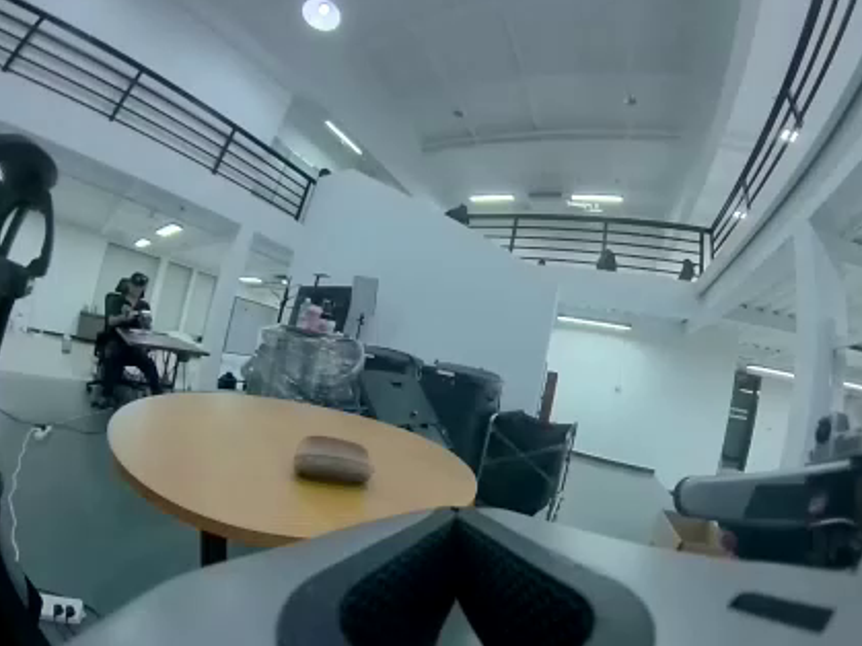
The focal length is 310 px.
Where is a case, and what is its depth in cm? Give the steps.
Pixel: (334, 463)
Edges: (295, 456), (371, 464)
Size in pixels = sqrt((371 - 295)^2 + (464 - 456)^2) = 76 px
Real size: about 15.3 cm
Depth = focal length * real size / size in pixels = 310 * 15.3 / 76 = 62.4 cm
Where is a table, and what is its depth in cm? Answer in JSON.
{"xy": [186, 443], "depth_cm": 52.8}
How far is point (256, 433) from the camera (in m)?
0.740
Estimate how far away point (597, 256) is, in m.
4.205
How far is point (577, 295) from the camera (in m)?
4.177
